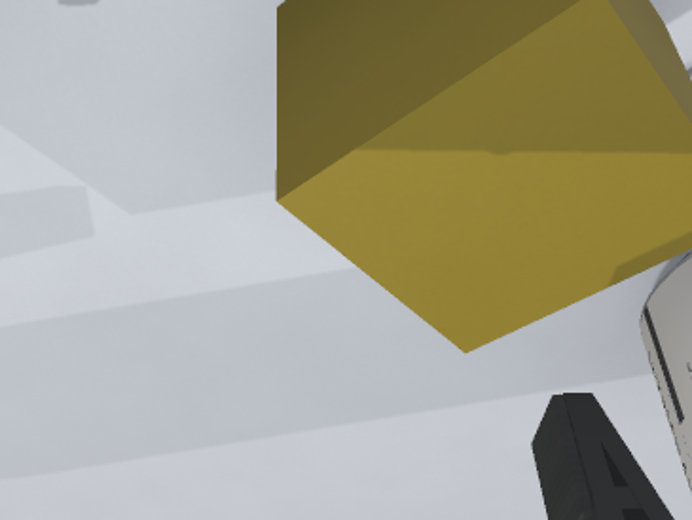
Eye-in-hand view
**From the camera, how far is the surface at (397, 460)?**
24.1 cm

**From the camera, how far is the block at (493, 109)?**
10.0 cm

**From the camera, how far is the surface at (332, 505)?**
26.0 cm

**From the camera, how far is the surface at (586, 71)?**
9.7 cm

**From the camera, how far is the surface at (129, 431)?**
22.5 cm

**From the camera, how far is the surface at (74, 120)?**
15.0 cm

